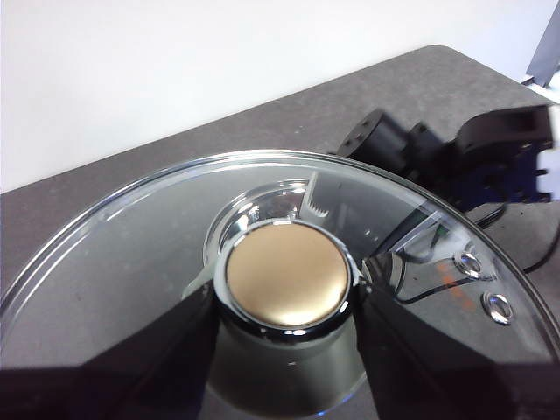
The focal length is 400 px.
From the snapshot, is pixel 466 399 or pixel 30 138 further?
pixel 30 138

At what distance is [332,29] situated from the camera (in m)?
0.90

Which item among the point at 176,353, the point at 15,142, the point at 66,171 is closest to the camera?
the point at 176,353

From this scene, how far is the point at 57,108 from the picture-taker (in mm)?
663

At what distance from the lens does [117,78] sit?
27.11 inches

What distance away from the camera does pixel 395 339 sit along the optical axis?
0.09 m

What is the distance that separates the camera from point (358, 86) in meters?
1.00

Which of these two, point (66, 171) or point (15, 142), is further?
point (66, 171)

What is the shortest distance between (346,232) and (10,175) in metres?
0.70

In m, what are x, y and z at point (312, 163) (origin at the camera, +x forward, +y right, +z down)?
(0.223, 0.015, -0.027)

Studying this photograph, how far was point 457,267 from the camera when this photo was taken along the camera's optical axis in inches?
8.08

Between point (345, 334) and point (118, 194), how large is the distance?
139 millimetres

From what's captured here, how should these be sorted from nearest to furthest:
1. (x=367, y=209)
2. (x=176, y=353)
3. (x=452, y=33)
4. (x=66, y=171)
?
1. (x=176, y=353)
2. (x=367, y=209)
3. (x=66, y=171)
4. (x=452, y=33)

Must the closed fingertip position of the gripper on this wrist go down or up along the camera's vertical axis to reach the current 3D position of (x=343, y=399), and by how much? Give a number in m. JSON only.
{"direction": "down", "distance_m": 0.034}

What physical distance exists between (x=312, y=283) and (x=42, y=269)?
0.14m

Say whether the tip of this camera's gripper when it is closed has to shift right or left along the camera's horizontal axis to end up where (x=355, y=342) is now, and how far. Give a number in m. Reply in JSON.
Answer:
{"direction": "right", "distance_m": 0.022}

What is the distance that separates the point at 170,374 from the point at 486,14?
1.41 metres

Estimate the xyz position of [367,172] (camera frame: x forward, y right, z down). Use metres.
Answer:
(0.223, 0.045, -0.021)

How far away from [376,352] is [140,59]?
71.2cm

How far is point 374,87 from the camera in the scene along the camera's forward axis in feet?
3.26

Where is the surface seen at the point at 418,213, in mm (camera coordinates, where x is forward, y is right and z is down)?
(215, 71, 1)

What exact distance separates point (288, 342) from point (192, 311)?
2.7 cm

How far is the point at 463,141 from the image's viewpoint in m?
0.31

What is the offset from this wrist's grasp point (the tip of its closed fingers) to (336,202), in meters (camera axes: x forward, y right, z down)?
(0.089, 0.028, -0.031)

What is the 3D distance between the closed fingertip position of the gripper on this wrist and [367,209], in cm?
10.2

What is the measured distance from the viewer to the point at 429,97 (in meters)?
0.96

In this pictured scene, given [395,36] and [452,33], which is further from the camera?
[452,33]
